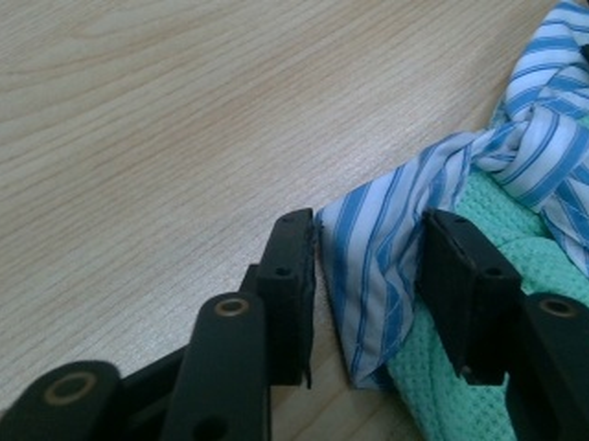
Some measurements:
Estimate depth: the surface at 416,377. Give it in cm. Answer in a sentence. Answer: Looking through the camera, the surface at 416,377 is about 8.6 centimetres away.
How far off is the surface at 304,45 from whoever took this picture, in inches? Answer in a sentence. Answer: The camera sees the surface at 304,45 at a depth of 5.2 inches.
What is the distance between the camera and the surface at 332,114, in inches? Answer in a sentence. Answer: From the viewpoint of this photo, the surface at 332,114 is 4.9 inches away.
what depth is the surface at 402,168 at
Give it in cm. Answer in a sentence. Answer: The estimated depth of the surface at 402,168 from the camera is 9.1 centimetres.
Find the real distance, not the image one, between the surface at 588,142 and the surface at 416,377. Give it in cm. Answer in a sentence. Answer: As the crow flies, the surface at 588,142 to the surface at 416,377 is 7.5 centimetres.
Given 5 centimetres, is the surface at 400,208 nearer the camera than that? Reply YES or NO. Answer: NO
